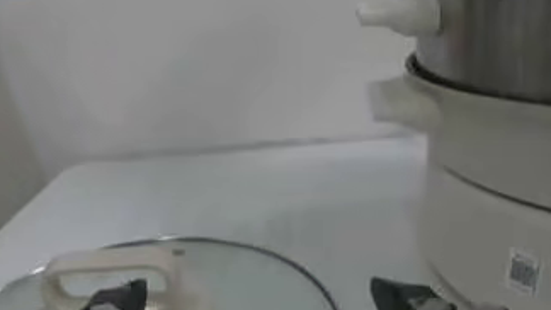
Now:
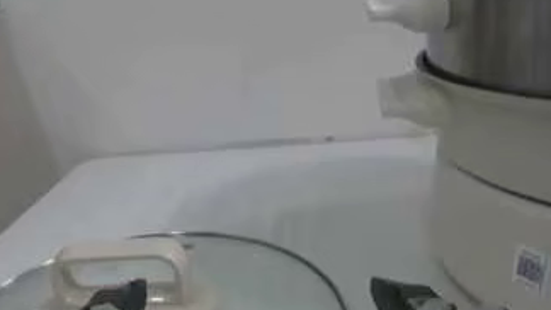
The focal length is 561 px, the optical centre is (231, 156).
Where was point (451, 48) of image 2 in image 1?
[441, 52]
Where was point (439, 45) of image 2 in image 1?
[429, 49]
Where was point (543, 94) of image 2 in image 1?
[534, 99]
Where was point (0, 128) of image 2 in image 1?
out of view
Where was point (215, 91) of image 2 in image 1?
[202, 93]
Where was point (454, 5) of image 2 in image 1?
[444, 10]
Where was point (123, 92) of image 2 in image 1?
[109, 96]
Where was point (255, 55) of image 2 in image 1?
[242, 57]
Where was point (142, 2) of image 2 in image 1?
[127, 5]
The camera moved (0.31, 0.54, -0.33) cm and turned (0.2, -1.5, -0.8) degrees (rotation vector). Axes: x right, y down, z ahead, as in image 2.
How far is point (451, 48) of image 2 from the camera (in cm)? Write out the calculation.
Match in image 1: (441, 52)
Lens distortion: small
Without the rotation = (441, 52) rotated by (-0.2, 1.5, 0.8) degrees = (459, 56)
Disparity in x = 459 - 451 = 8 px, too small to triangulate
Depth by eye ≈ 32.9 cm
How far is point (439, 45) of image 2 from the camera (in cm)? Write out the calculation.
Match in image 1: (429, 49)
Lens distortion: small
Without the rotation = (429, 49) rotated by (-0.2, 1.5, 0.8) degrees = (447, 53)
Disparity in x = 447 - 439 = 8 px, too small to triangulate
Depth by eye ≈ 34.4 cm
